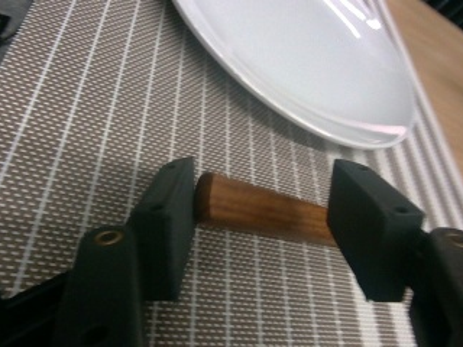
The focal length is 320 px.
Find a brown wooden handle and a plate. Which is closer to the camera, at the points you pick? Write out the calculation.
Brown wooden handle: pixel (239, 206), depth: about 9.6 cm
Plate: pixel (307, 52), depth: about 21.5 cm
Compare the depths: 9.6 < 21.5
Closer: brown wooden handle
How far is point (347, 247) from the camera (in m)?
0.09
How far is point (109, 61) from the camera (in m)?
0.13
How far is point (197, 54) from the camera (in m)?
0.16
